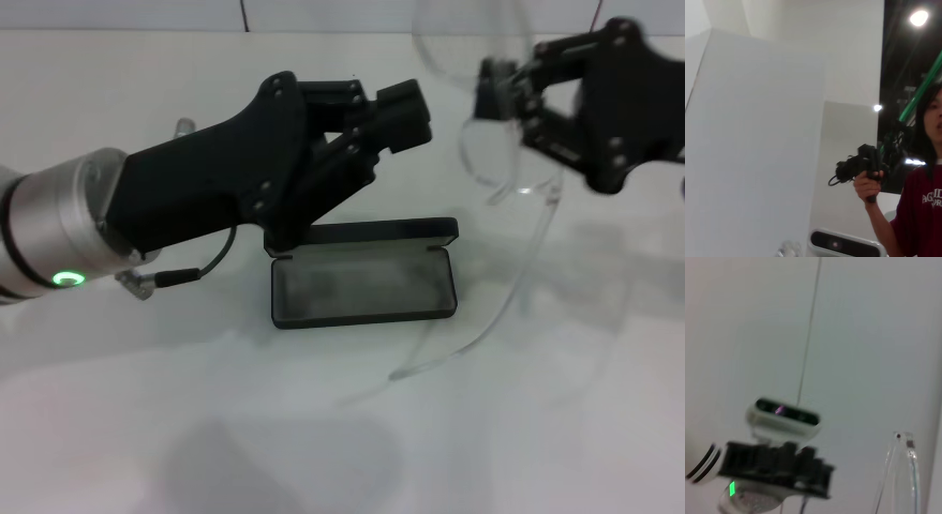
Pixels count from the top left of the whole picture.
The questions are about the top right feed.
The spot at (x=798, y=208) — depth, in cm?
roughly 86.3 centimetres
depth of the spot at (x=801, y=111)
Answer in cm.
roughly 98.1 centimetres
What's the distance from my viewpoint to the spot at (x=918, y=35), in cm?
roughly 432.1 centimetres
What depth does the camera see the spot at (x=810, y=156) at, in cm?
roughly 92.7 centimetres
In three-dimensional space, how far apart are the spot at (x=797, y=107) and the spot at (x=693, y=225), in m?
roughly 0.433 metres
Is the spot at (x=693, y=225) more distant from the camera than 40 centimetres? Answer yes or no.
yes
